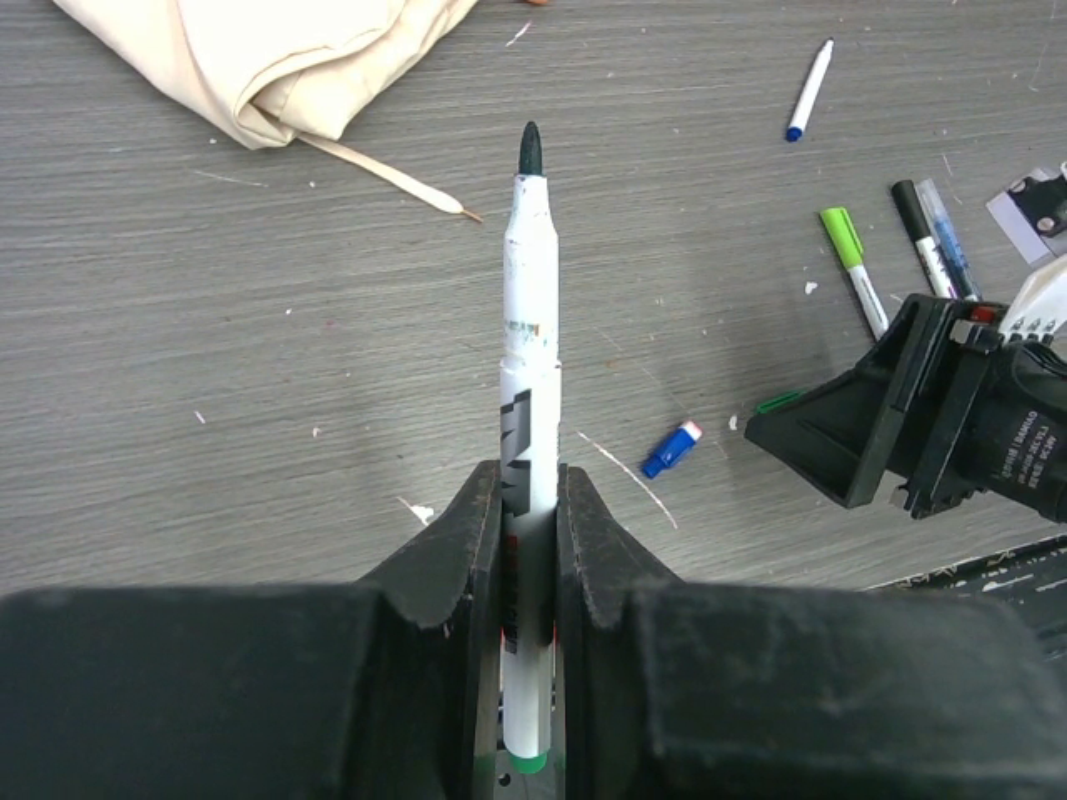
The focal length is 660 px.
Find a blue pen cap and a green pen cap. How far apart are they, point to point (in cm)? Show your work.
Blue pen cap: pixel (684, 440), depth ≈ 36.7 cm
Green pen cap: pixel (836, 217), depth ≈ 41.7 cm
Gap in the image plane ≈ 17.8 cm
Depth gap = 41.7 − 36.7 = 5.0 cm
Total distance = √(gap in the image plane² + depth gap²) = √(17.8² + 5.0²) = 18.5 cm
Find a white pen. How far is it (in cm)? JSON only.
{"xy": [530, 390], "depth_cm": 10.2}
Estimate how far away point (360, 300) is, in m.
0.35
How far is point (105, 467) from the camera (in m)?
0.31
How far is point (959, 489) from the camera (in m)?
0.30
